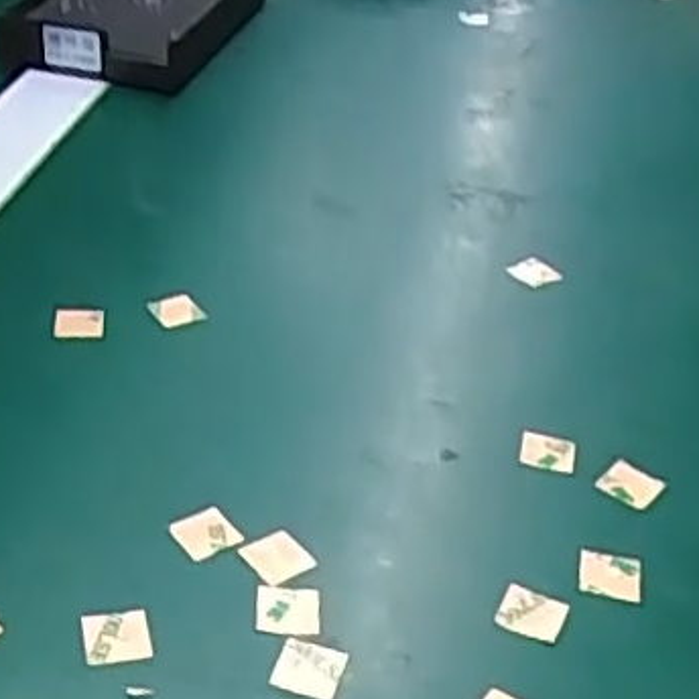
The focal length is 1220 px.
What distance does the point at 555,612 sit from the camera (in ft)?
1.003

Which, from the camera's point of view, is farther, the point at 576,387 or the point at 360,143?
the point at 360,143

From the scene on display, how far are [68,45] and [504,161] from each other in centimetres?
20.0

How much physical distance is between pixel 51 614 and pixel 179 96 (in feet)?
1.034

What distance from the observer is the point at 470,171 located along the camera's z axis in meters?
0.508

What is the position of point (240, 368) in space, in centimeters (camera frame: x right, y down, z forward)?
(-3.4, 0.6, 38.0)

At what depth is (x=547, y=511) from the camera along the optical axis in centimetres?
33.7

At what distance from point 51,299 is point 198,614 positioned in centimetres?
14.8

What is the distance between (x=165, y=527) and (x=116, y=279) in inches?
4.76

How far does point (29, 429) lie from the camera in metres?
0.348

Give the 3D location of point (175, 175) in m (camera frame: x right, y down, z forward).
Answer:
(-0.069, -0.069, 0.483)

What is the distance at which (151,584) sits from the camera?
0.976 feet

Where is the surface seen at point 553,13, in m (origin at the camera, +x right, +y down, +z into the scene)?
(0.110, -0.182, 0.685)

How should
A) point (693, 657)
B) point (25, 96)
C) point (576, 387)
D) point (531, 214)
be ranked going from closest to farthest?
1. point (693, 657)
2. point (576, 387)
3. point (531, 214)
4. point (25, 96)

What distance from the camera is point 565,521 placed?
0.333 meters

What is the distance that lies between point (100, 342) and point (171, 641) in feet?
0.424

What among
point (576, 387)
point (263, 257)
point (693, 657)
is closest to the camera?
point (693, 657)

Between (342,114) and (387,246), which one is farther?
(342,114)

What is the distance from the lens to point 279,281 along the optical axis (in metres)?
0.431

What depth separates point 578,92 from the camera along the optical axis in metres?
0.591

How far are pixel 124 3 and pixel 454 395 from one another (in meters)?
0.319

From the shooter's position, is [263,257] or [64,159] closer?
[263,257]

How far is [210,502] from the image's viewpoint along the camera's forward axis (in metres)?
0.325
